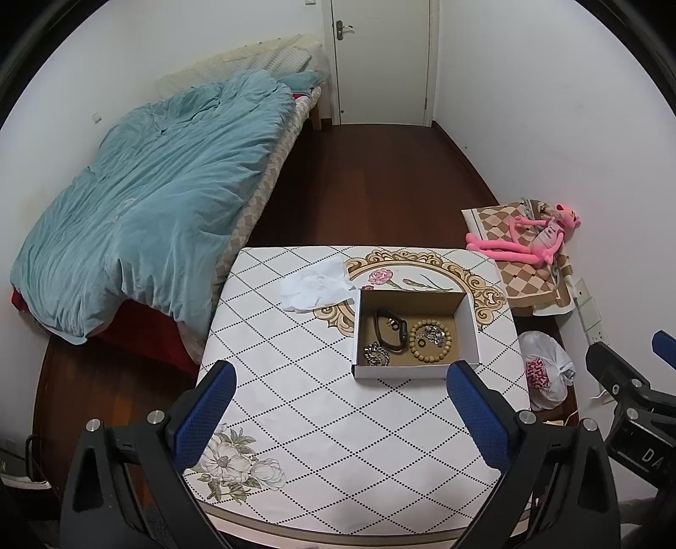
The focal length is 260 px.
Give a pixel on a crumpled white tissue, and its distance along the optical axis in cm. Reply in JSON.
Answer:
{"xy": [315, 285], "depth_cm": 47.5}

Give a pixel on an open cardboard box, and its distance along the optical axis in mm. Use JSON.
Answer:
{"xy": [469, 334], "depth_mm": 354}

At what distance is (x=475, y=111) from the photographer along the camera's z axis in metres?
1.198

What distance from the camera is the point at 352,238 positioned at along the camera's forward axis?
46.21 inches

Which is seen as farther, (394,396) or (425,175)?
(425,175)

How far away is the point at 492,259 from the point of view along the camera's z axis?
0.498 metres

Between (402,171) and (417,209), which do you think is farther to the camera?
(402,171)

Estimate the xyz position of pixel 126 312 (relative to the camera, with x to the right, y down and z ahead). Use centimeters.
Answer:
(-50.1, 6.0, 45.6)

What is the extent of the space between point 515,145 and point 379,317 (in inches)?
46.30

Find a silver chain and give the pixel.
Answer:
[377,354]

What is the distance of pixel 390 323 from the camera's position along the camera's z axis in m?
0.428

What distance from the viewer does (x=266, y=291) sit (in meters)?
0.484

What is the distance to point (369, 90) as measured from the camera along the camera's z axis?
5.780 feet

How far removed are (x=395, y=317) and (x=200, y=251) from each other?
1.220ft

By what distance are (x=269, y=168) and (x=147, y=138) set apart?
3.753 feet

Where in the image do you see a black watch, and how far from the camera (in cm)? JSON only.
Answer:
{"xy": [391, 334], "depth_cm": 41.7}

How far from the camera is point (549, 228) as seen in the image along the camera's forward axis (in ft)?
2.267

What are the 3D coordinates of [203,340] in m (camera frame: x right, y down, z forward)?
(-0.267, 0.105, 0.454)

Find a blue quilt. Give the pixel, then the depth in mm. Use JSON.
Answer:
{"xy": [148, 203], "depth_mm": 413}

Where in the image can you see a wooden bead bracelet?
(429, 336)

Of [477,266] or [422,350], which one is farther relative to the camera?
[477,266]

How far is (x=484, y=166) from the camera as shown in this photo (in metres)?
1.280

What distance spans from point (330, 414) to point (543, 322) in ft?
3.118
